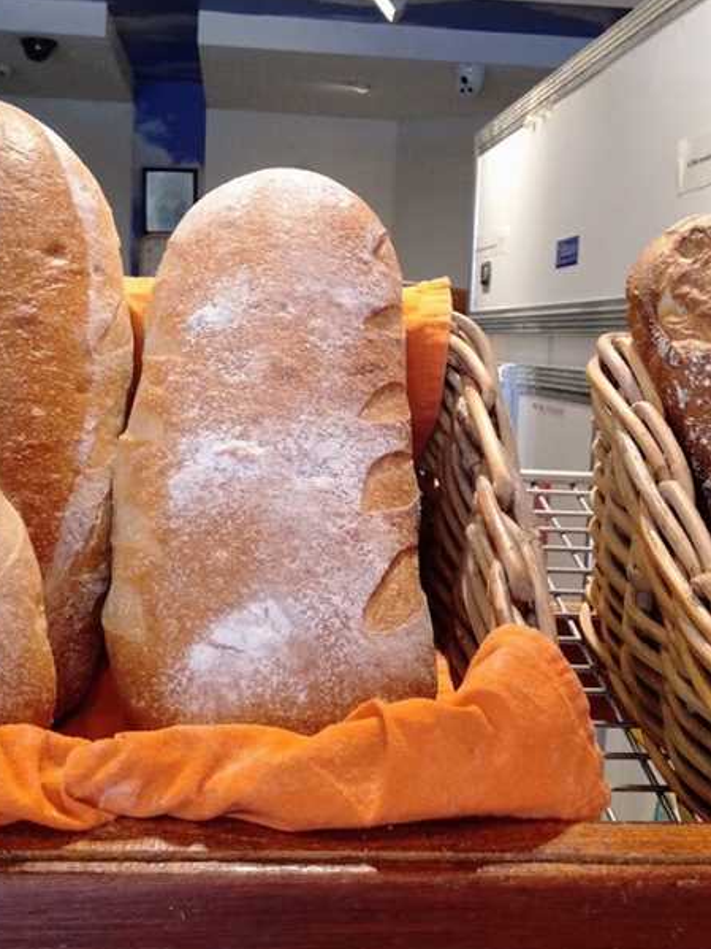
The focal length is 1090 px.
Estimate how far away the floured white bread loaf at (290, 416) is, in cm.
74.3
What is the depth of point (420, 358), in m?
0.94
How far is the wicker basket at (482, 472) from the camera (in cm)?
86.2
